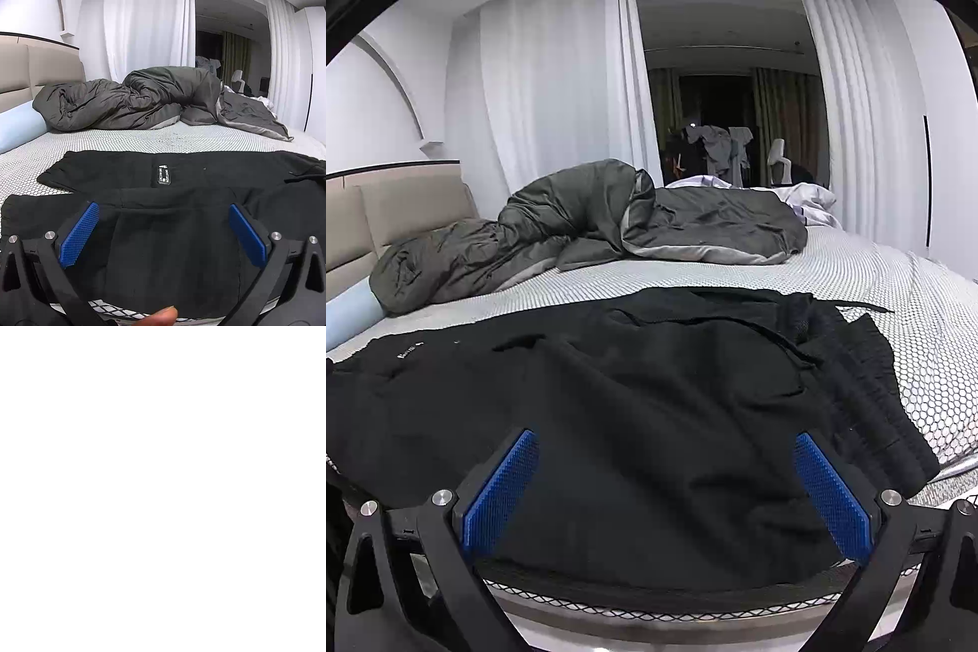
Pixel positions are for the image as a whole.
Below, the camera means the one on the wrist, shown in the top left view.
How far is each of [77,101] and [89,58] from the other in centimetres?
166.2

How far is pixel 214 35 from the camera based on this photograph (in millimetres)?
2973

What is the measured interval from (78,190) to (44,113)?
66.1 cm

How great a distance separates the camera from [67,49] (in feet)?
4.308

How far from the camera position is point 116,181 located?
299 millimetres

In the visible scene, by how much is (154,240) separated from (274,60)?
2.834 m

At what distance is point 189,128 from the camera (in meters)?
0.656

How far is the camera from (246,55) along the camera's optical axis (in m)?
3.032

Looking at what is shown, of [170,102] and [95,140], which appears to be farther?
[170,102]

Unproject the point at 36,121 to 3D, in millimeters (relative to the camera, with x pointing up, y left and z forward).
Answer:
(206, 632, 565)

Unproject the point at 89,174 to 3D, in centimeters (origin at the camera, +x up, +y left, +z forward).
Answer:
(-2.6, 16.1, 31.4)

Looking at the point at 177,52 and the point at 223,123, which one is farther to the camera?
the point at 177,52

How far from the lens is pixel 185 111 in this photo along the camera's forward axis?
782 mm

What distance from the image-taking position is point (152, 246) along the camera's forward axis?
0.146 metres

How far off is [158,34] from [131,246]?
233.8cm

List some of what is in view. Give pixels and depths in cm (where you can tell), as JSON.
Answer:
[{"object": "black pants", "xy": [192, 225]}, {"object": "crumpled dark grey duvet", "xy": [129, 101], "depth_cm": 68.7}, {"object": "bed", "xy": [117, 140], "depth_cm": 53.7}, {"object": "pale blue bolster pillow", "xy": [4, 130]}, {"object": "beige padded headboard", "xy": [4, 69]}]

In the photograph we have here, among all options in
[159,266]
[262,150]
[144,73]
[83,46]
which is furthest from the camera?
[83,46]

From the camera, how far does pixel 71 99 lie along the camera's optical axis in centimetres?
73.0
